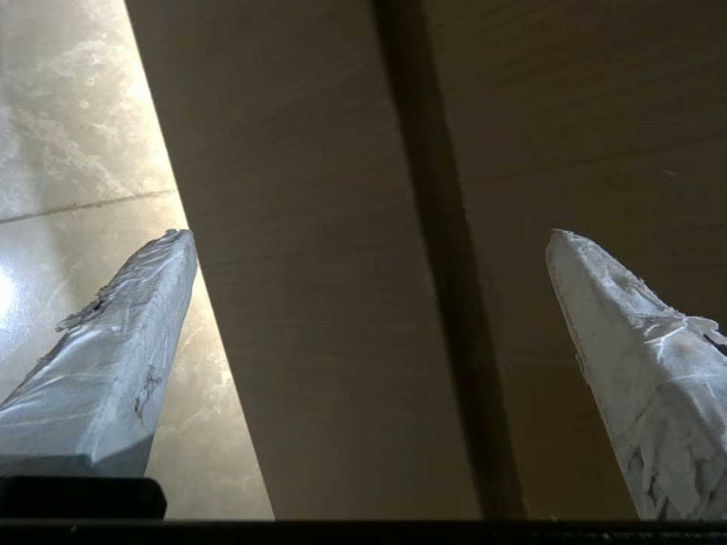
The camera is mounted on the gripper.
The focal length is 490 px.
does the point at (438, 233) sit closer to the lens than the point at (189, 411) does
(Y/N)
Y
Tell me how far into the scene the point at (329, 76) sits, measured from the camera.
The depth is 29.3 centimeters.
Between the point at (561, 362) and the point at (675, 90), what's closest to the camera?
The point at (675, 90) is the nearer one.
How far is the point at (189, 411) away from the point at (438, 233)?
roughly 50.5 centimeters
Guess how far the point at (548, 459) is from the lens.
It's roughly 26.6 centimeters from the lens.
